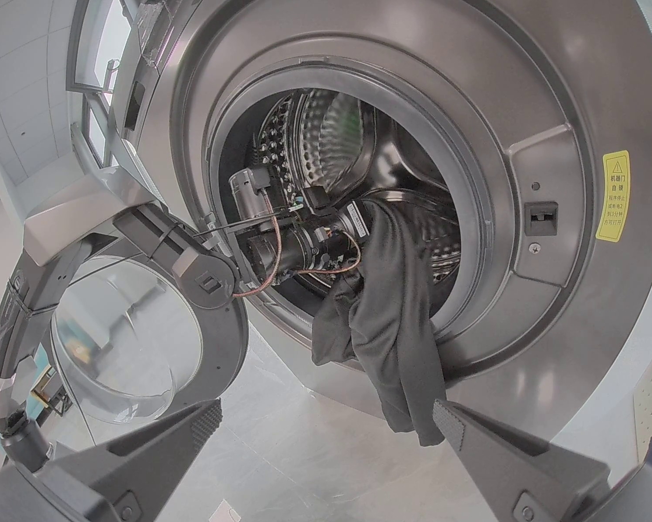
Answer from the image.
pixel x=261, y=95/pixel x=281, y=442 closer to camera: Pixel x=261, y=95.
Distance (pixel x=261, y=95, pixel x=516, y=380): 14.3 inches.
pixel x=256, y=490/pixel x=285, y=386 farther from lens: Pixel x=285, y=386.
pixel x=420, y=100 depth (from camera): 4.5 inches.
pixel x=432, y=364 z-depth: 8.4 inches.
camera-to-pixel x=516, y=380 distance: 7.0 inches.
